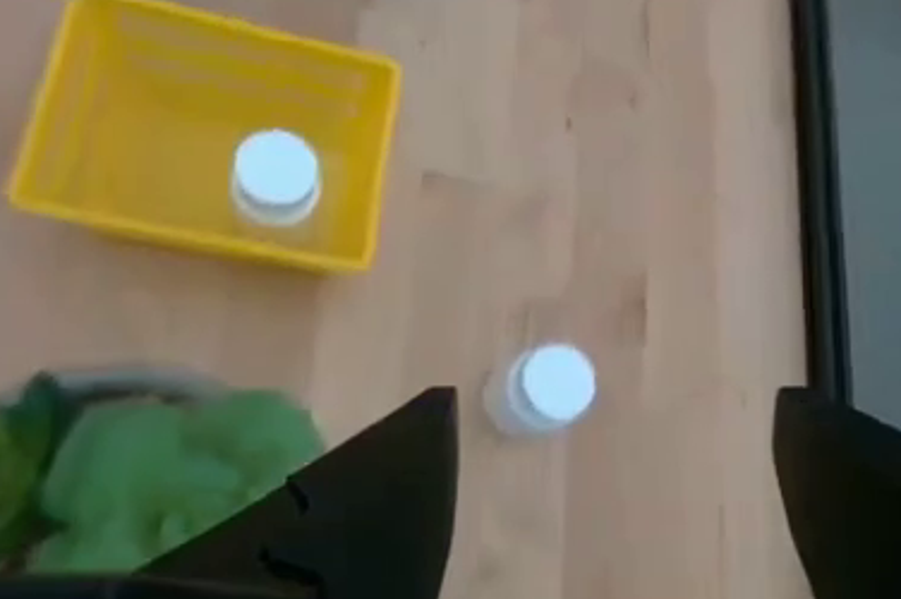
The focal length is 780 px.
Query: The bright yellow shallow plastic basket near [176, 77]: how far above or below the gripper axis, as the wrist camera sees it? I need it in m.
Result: Up: 0.016 m
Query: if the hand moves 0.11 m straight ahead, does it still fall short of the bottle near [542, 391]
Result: Yes
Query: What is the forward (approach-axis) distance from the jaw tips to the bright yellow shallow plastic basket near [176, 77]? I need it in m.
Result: ~0.318 m
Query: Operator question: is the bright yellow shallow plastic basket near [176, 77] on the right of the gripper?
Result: No
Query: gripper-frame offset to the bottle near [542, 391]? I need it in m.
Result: Left: 0.009 m / down: 0.117 m / forward: 0.225 m
